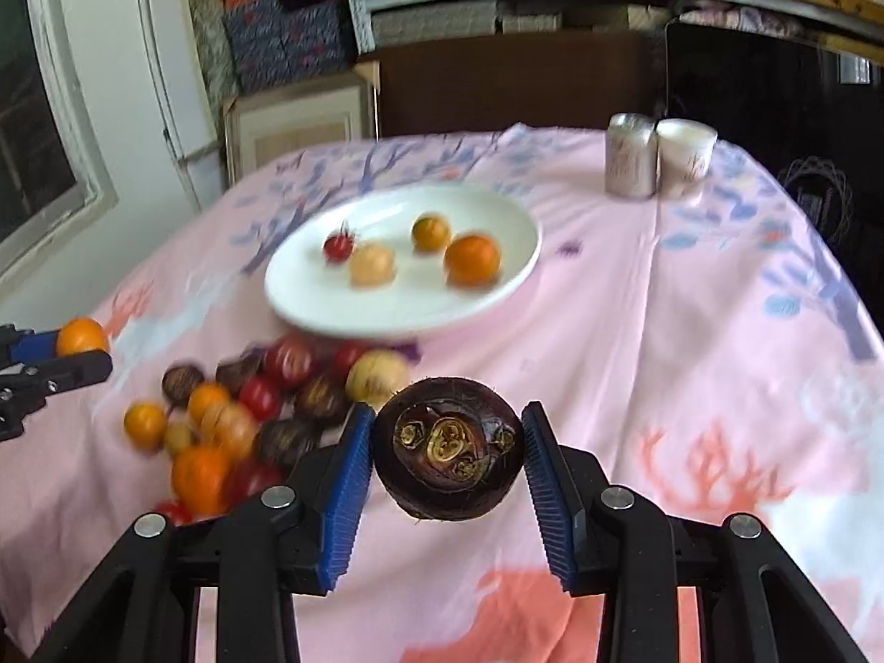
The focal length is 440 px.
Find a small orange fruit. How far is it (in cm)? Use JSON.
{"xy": [473, 258], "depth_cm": 35.7}
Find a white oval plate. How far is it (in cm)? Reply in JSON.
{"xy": [309, 290], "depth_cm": 40.2}
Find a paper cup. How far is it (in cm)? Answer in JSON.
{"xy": [684, 142], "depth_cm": 41.2}
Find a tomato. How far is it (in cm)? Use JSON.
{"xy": [289, 362], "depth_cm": 29.9}
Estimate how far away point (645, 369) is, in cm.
28.1
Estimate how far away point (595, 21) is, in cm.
105.9
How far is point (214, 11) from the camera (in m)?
1.259
